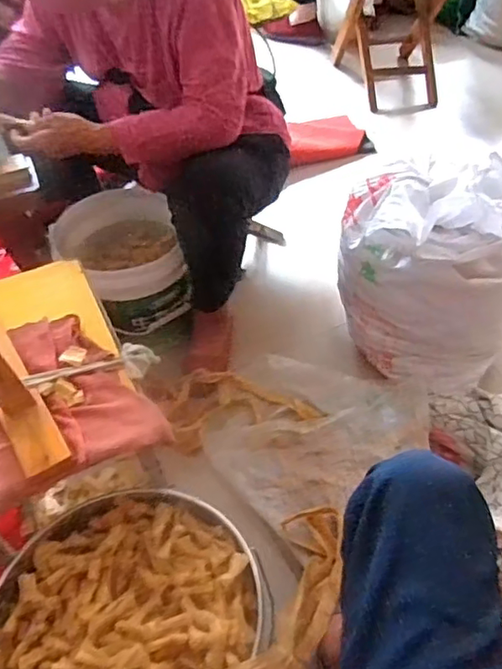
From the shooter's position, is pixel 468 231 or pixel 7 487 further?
pixel 468 231

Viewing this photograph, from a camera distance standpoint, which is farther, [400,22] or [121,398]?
[400,22]

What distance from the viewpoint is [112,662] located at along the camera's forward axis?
1.897ft

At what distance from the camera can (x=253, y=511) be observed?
3.301ft

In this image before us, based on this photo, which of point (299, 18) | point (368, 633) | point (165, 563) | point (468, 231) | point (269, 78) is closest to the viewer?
point (368, 633)

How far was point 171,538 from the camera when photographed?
0.686 m

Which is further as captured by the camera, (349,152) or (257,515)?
(349,152)

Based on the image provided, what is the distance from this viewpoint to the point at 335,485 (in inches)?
39.78

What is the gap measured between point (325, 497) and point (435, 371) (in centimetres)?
35.7

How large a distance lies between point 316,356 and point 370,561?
2.545ft

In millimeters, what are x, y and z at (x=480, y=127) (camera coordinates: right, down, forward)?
(924, -830, 2221)

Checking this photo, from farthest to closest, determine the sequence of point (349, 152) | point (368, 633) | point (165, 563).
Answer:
point (349, 152) > point (165, 563) > point (368, 633)

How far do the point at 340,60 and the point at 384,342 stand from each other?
1.356 meters

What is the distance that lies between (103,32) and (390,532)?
99.3cm

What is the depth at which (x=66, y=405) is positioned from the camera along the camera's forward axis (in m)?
0.668

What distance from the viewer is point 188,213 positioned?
3.434ft

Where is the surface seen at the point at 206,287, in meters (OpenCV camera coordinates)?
(-0.080, -0.087, 1.100)

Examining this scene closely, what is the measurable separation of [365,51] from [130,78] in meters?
1.151

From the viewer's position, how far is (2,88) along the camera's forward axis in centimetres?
111.6

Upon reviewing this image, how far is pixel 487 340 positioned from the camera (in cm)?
109.9

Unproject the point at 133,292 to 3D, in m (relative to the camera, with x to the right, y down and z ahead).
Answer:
(-0.227, -0.081, 1.174)

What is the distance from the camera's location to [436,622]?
46.7 centimetres

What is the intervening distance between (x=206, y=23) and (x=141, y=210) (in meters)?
0.398
